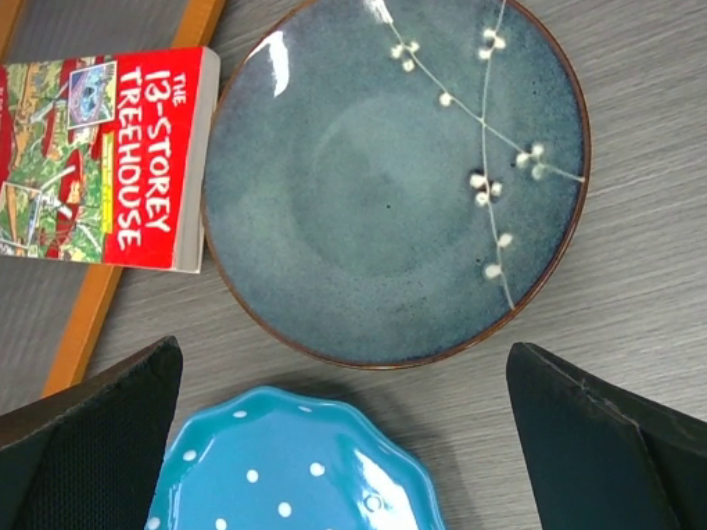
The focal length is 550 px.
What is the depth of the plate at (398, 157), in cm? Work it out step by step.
True span: about 20.7 cm
Edge pixels: (207, 169), (588, 169)
Span in the image = 588 - 207 = 381 px
Distance from the camera = focal length * true span / span in the image = 550 * 20.7 / 381 = 29.9 cm
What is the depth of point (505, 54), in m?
0.279
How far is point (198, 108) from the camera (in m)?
0.308
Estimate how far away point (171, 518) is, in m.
0.327
